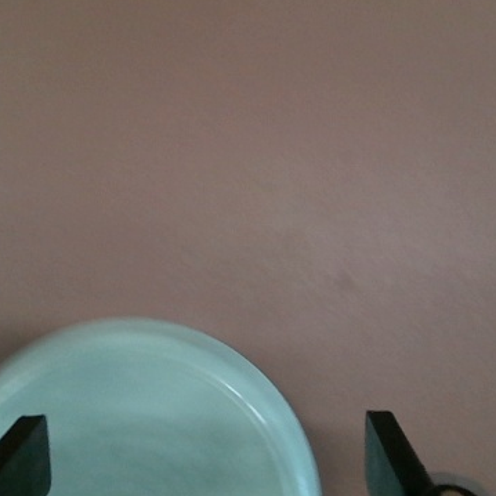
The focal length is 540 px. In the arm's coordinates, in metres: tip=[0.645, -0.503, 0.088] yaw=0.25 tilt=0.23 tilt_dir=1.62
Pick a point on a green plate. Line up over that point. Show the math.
Green plate: pixel (181, 449)
Going straight down, the gripper lands at: (214, 376)
Gap right in the image: about -0.015 m
Gap up in the image: about -0.033 m
Image right, in the arm's axes = (cos(yaw), sin(yaw)) = (cos(0.25), sin(0.25)) = (0.969, 0.247)
Image up, in the arm's axes = (-sin(yaw), cos(yaw)) = (-0.247, 0.969)
Move = gap right * image right + gap up * image up = -0.015 * (0.969, 0.247) + (-0.033) * (-0.247, 0.969) = (-0.006, -0.036) m
Goal = tip + move = (0.645, -0.503) + (-0.006, -0.036) = (0.639, -0.539) m
Length of the move = sqrt((-0.006)^2 + (-0.036)^2) = 0.036 m
Lined up already (within 0.02 m)? 0.036 >= 0.02, so no
